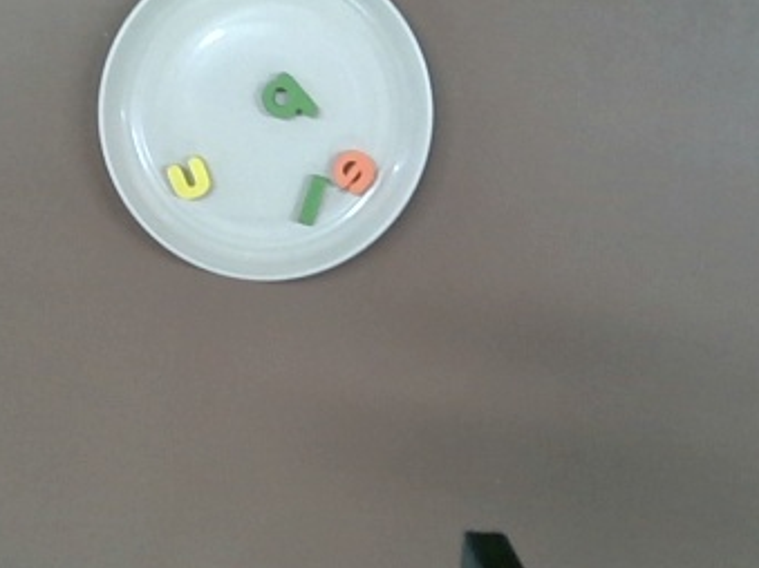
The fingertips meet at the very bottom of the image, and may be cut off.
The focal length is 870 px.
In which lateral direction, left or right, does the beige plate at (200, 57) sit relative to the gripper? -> Left, as far as I can tell.
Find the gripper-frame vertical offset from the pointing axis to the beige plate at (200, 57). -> It's 12.6cm up.
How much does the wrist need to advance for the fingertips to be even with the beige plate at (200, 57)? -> Estimated 38.0cm.
